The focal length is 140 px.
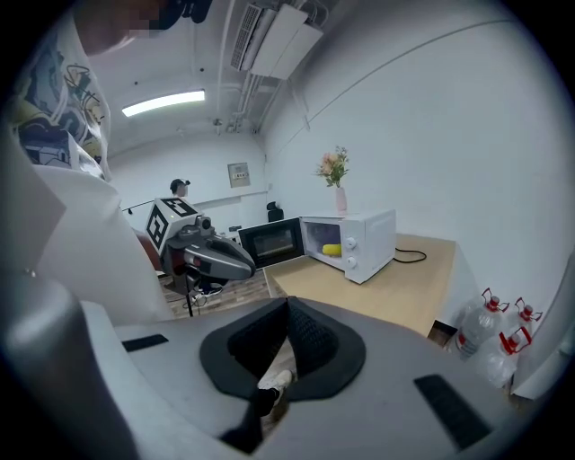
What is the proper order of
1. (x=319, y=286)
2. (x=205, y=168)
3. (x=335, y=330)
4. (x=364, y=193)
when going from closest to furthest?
(x=335, y=330)
(x=319, y=286)
(x=364, y=193)
(x=205, y=168)

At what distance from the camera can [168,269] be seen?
158 mm

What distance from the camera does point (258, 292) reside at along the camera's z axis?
1694 mm

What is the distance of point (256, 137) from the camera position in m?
2.941

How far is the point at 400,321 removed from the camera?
0.259m

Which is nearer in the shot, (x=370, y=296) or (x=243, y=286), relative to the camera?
(x=370, y=296)

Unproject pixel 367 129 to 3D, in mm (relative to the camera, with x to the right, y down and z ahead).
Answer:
(661, -845, 895)

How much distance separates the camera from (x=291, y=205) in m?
2.422

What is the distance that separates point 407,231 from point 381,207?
0.926 ft

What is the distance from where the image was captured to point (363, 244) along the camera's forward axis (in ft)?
1.362

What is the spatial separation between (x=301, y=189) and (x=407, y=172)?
1.465 m

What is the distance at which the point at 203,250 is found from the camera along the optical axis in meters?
0.174

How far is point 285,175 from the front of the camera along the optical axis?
7.810 ft

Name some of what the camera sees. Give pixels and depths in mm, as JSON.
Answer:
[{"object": "corn", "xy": [332, 250], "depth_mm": 628}]

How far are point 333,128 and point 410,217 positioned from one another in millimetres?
1149

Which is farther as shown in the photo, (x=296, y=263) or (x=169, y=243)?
(x=296, y=263)

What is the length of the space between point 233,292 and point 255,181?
242.2 centimetres

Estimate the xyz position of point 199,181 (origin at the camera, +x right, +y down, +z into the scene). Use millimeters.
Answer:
(-1898, -1033, 2523)
